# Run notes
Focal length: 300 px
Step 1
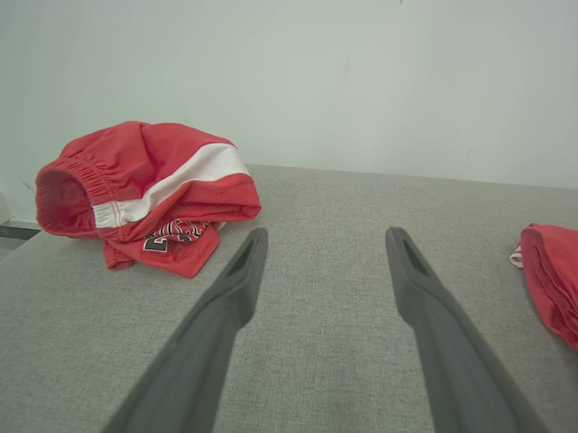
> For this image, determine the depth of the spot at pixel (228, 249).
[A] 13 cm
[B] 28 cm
B
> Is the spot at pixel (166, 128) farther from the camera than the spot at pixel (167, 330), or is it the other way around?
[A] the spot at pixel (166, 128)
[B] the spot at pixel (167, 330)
A
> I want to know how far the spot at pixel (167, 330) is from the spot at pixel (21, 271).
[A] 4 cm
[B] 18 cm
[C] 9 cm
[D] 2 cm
B
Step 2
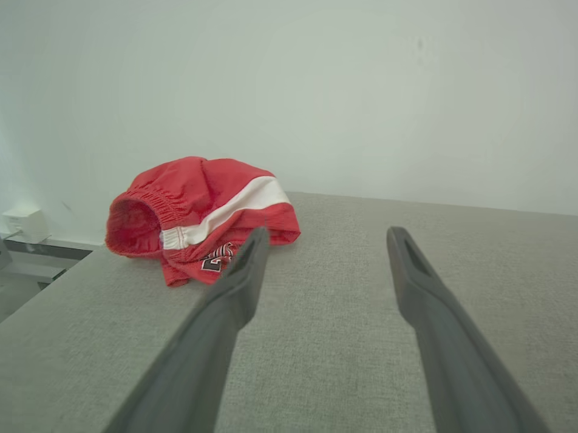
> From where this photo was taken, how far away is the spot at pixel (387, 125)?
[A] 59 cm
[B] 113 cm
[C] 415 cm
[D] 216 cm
A
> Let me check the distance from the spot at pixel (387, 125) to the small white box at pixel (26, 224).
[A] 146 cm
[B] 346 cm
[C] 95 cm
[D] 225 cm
C
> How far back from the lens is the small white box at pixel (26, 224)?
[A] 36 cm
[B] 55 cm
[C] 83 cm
C
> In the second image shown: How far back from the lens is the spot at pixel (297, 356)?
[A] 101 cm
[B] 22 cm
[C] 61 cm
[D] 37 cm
B
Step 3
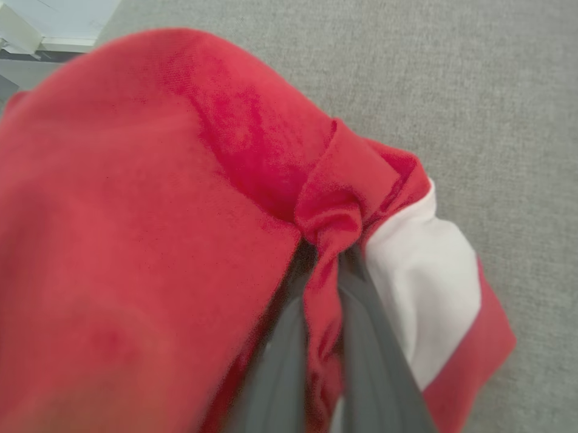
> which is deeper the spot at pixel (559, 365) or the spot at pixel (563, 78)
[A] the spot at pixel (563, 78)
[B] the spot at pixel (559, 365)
A
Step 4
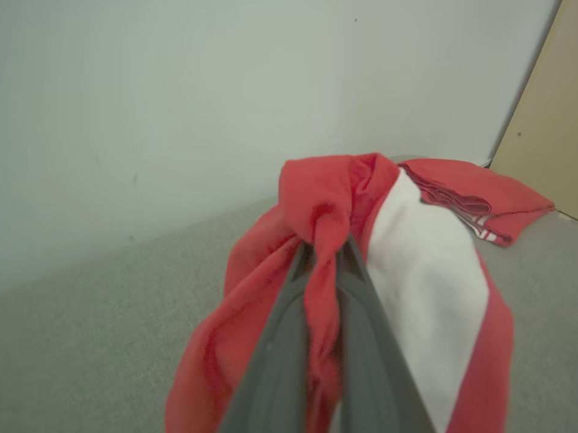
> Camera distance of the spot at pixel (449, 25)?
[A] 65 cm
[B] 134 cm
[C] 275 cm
A
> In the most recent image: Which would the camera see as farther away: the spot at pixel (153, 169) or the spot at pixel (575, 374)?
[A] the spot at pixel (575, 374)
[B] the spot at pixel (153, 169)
B
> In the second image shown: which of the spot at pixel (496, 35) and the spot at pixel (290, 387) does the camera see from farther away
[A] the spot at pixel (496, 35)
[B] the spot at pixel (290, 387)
A
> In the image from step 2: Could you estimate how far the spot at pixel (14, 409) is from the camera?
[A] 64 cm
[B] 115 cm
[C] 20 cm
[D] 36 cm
C
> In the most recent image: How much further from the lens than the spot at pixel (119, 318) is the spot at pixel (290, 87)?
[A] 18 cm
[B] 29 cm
B
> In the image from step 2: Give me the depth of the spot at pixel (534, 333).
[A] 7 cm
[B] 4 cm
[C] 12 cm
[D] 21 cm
D
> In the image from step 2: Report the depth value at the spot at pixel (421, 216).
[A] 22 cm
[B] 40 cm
B
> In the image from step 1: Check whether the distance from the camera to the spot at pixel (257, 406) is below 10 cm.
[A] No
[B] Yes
A
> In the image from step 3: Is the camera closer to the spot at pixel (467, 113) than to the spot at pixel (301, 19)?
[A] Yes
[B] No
A
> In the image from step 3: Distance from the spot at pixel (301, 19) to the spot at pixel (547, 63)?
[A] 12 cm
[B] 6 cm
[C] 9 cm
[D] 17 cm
A
